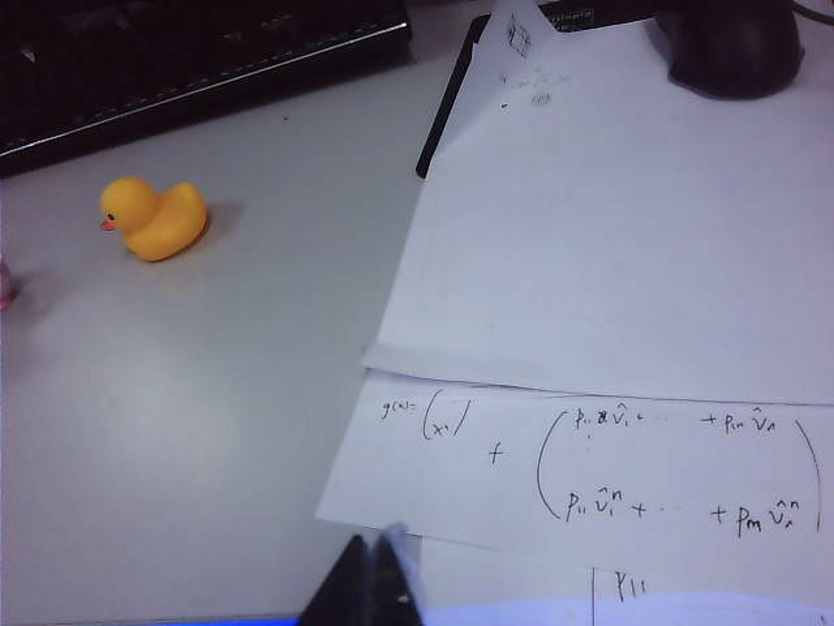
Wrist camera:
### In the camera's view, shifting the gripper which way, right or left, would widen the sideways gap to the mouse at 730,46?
left

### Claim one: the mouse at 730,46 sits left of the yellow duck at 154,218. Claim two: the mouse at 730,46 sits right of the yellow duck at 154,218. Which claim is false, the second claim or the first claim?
the first claim

